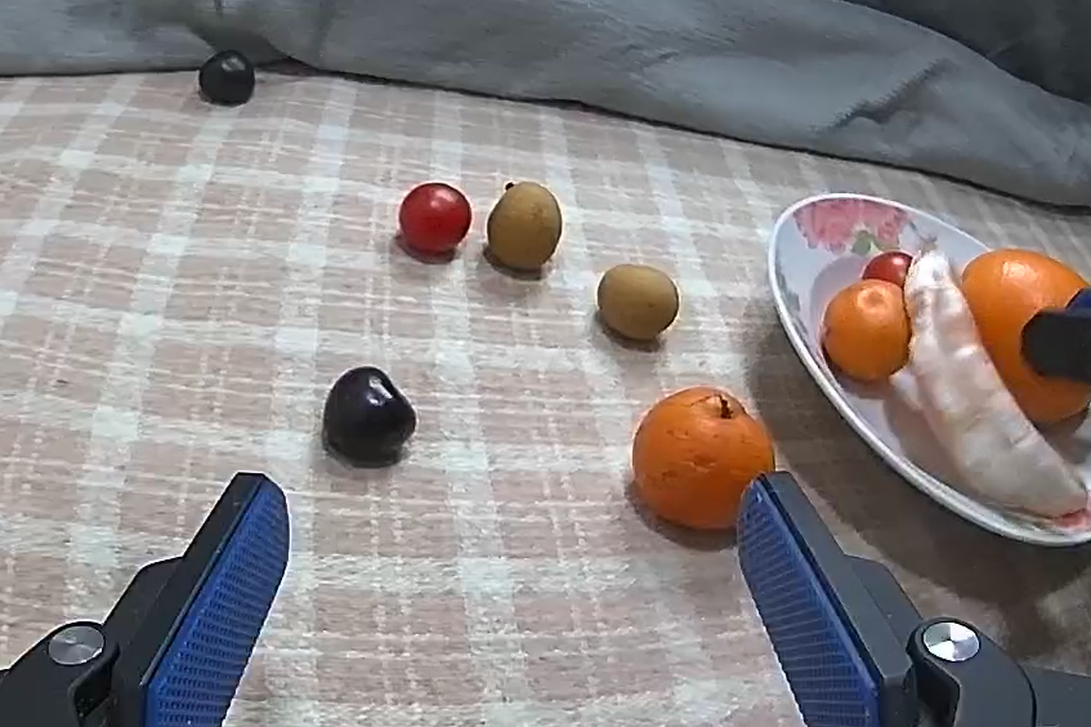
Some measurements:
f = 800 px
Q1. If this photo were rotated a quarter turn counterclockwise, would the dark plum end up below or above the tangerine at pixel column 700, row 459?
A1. below

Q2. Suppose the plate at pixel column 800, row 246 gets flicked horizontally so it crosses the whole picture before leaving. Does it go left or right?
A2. left

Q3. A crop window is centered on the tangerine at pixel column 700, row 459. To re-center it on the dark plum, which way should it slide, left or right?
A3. left

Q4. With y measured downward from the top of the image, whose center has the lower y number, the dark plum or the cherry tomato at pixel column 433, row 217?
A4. the cherry tomato

